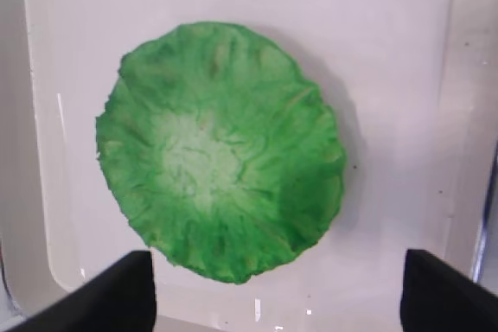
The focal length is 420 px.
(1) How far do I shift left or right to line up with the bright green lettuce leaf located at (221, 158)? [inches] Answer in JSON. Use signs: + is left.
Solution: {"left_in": 1.0}
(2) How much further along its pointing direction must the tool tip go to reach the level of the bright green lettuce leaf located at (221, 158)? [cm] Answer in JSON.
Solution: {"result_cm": 8.3}
